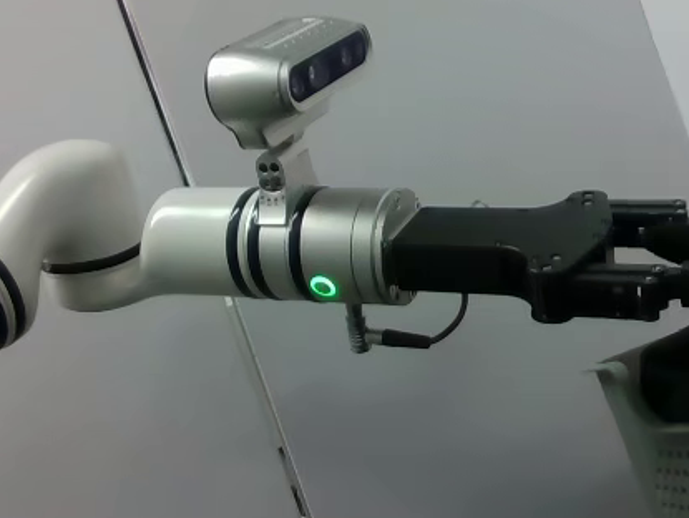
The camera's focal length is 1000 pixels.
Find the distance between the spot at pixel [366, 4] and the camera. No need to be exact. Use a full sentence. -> Along the camera's viewing axis, the spot at pixel [366, 4] is 742 mm out.
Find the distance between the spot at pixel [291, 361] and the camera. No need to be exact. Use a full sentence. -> Along the camera's viewing axis, the spot at pixel [291, 361] is 691 mm out.
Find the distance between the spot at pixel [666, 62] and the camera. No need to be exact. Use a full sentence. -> Along the camera's viewing axis, the spot at pixel [666, 62] is 785 mm out.
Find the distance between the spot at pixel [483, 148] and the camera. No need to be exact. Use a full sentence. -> Along the camera's viewing axis, the spot at pixel [483, 148] is 744 mm out.
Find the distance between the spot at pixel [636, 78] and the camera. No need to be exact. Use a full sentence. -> Along the camera's viewing axis, the spot at pixel [636, 78] is 779 mm out.
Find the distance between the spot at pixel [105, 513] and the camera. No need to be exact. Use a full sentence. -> Along the camera's viewing axis, the spot at pixel [105, 513] is 654 mm out.
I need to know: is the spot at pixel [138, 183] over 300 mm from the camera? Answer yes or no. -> yes
